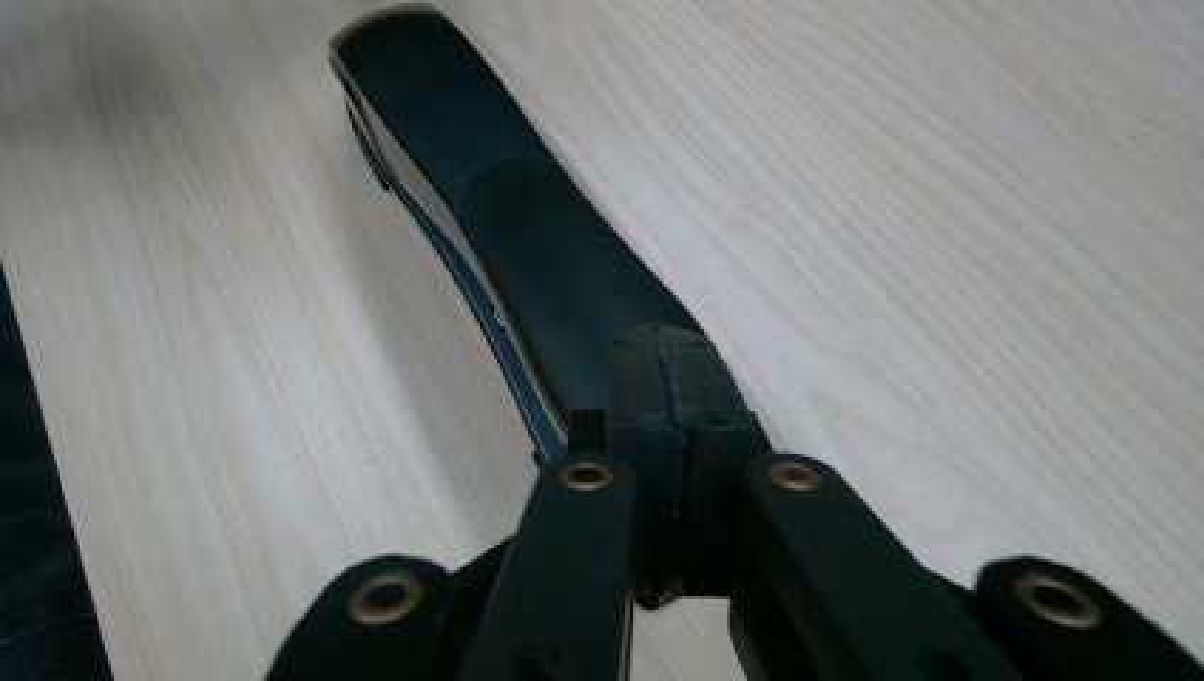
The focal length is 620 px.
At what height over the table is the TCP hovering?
4.2 in
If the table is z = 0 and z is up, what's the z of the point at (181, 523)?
0.0 in
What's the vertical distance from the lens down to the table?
8.4 in
